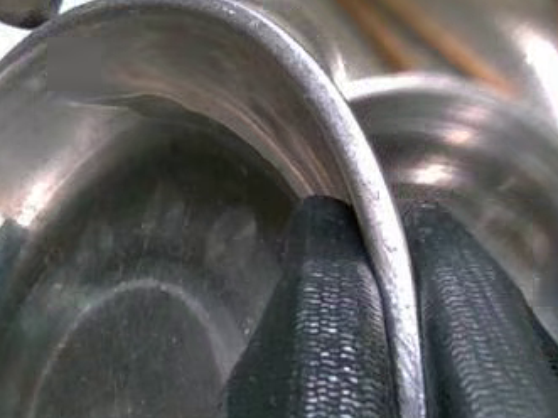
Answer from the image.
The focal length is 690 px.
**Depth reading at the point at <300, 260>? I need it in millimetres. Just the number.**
75

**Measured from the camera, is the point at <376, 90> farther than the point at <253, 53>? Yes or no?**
Yes

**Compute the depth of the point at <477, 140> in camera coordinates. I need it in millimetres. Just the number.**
250

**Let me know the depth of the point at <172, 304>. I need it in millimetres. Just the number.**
152

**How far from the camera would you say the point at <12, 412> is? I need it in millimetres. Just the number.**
176

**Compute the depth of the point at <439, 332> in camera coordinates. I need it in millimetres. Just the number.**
66

